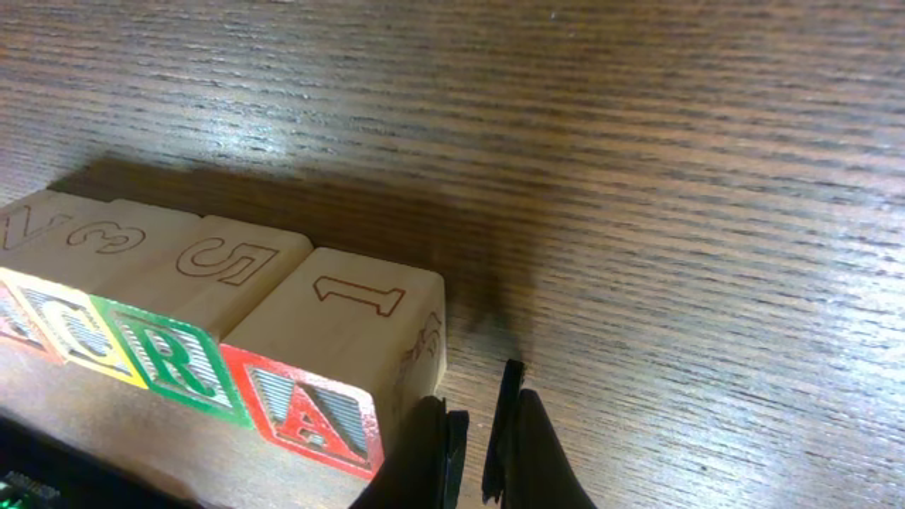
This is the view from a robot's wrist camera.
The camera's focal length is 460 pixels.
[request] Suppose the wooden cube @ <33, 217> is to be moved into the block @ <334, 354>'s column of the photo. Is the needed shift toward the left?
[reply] no
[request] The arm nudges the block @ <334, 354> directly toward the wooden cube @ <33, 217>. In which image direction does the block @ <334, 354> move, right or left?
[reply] left
